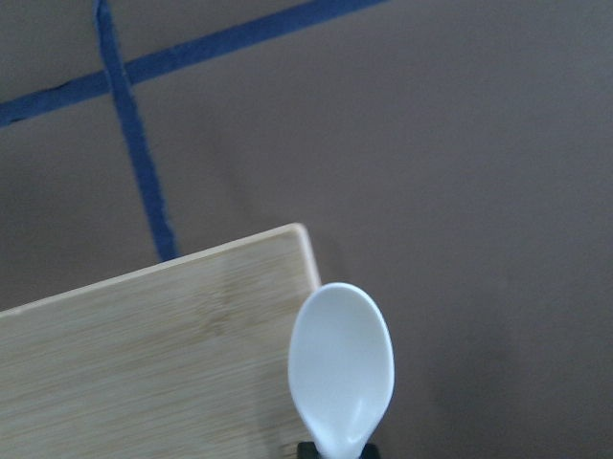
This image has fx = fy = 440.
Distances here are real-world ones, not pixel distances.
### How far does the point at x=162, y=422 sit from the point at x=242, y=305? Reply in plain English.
Roughly 59 mm.

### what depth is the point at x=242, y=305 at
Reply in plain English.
182 mm from the camera.

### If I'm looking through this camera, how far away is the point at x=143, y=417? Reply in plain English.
Close to 183 mm.

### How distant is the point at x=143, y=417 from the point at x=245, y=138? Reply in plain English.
~125 mm

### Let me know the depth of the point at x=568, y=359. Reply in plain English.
That's 201 mm.

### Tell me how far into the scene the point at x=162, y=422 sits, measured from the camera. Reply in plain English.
Roughly 183 mm from the viewpoint.

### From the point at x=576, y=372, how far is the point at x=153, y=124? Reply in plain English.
Around 219 mm, point to point.

